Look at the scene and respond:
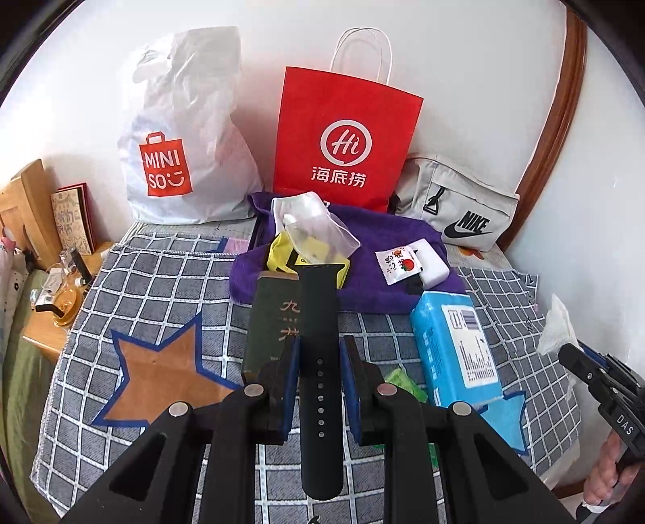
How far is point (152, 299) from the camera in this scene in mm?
281

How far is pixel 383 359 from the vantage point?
0.294m

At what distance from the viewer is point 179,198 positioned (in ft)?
1.051

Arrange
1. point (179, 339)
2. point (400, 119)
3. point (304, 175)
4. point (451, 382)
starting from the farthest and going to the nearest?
point (304, 175)
point (400, 119)
point (179, 339)
point (451, 382)

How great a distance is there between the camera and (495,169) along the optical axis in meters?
0.518

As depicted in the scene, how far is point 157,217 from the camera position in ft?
1.187

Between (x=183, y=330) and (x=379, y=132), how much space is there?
0.412 meters

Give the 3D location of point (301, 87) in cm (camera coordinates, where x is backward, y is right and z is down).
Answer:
(-28.9, -2.6, -29.0)

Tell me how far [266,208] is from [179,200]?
0.145 m

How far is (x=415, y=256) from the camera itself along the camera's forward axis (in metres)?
0.381

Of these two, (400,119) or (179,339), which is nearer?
(179,339)

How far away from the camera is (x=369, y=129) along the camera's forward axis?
346 mm

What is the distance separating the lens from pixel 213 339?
0.265 metres

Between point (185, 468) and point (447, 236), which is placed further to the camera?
point (447, 236)

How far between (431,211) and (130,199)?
1.937ft

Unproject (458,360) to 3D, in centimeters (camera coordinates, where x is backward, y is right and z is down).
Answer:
(-23.9, 15.9, 9.2)

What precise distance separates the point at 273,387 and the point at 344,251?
0.295m

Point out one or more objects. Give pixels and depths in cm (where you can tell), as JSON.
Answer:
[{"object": "clear plastic bag", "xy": [311, 226]}, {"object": "white Miniso bag", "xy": [177, 149], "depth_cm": 25.9}, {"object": "dark green box", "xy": [274, 319], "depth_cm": 23.3}, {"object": "blue tissue pack", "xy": [456, 343], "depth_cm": 25.6}, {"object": "checked bedspread", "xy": [153, 290], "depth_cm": 29.1}, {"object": "purple cloth", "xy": [368, 289]}]
